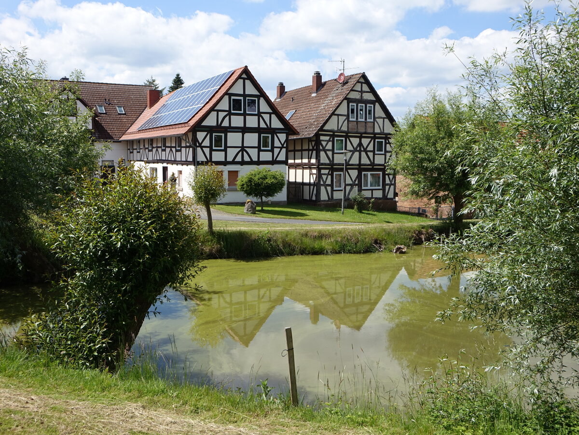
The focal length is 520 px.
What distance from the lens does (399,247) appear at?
74.8 ft

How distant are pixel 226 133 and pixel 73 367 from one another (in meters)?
23.1

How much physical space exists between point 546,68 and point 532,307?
312cm

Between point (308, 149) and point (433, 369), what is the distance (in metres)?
24.0

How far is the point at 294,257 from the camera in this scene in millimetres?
20656

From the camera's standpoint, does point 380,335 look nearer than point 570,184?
No

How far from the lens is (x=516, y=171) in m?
6.32

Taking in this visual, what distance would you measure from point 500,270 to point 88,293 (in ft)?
20.2

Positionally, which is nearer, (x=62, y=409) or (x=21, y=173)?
(x=62, y=409)

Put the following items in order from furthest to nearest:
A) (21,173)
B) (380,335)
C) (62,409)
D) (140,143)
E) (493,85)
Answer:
1. (140,143)
2. (380,335)
3. (21,173)
4. (493,85)
5. (62,409)

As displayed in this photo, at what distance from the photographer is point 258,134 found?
3036 centimetres

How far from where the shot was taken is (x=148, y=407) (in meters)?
6.20

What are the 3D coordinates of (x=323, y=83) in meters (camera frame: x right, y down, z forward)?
(2.30, -9.07, 34.97)

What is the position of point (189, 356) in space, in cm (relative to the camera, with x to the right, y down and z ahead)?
(-192, 266, 990)

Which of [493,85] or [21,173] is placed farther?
[21,173]

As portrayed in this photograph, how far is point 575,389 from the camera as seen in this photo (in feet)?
27.7

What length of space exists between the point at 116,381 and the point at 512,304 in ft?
17.3

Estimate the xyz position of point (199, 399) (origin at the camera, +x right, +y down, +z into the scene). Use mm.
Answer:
(-1160, 2330, 6621)

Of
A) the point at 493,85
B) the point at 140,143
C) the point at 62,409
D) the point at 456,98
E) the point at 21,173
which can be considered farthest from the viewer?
the point at 140,143

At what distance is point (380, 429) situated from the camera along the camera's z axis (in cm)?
621

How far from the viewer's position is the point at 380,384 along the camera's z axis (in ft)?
28.5

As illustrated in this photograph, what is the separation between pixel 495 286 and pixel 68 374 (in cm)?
578

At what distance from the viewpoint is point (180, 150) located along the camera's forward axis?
99.8 ft
